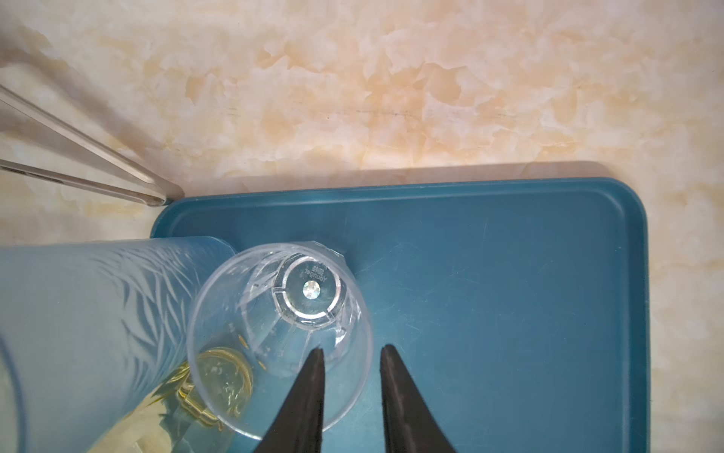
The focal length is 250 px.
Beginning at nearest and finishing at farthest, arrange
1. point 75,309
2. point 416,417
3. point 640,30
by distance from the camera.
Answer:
point 416,417, point 75,309, point 640,30

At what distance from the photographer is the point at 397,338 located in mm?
205

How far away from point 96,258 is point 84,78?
20.2 centimetres

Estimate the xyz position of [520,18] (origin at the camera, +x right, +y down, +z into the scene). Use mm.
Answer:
(136, -151, 204)

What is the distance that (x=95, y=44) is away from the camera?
0.208m

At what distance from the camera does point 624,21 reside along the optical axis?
204 mm

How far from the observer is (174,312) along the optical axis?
0.399 feet

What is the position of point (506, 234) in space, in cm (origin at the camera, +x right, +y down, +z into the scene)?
(12.4, 1.2, 20.4)

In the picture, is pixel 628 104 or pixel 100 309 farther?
pixel 628 104

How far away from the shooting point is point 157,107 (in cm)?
20.8

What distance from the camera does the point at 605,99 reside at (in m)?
0.205

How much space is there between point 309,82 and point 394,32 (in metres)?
0.078

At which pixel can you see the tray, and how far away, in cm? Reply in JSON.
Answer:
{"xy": [509, 274], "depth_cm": 20.5}

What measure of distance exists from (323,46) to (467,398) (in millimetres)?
292

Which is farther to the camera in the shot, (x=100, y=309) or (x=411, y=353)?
(x=411, y=353)

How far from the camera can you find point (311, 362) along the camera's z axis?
3.38 inches

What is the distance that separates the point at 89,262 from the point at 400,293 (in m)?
0.181

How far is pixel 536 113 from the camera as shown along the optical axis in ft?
0.674
